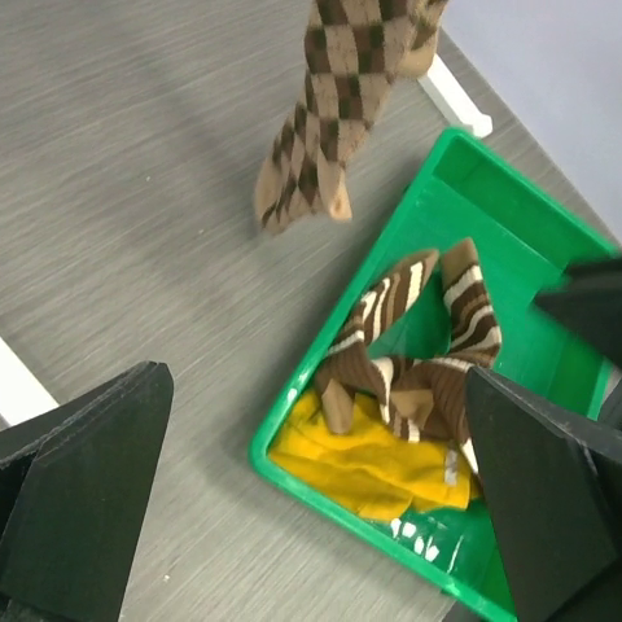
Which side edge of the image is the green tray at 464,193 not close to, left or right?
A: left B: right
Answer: A
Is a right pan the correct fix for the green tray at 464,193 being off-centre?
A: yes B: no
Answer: A
